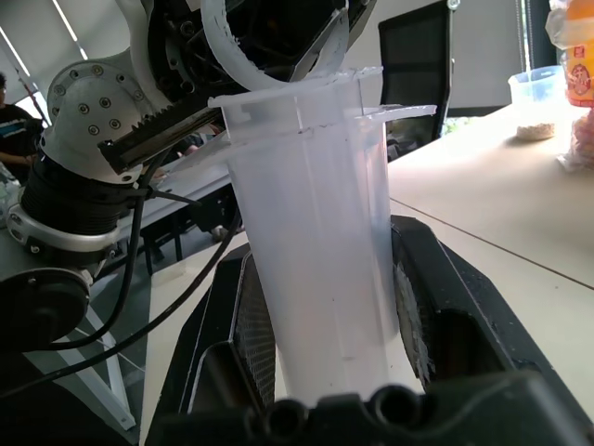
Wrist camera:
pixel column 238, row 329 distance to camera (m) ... 0.065
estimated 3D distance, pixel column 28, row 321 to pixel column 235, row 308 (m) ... 0.227
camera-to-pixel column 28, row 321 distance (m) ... 0.227
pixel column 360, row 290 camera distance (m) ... 0.080
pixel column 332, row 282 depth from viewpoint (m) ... 0.078
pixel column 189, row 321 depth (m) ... 0.067
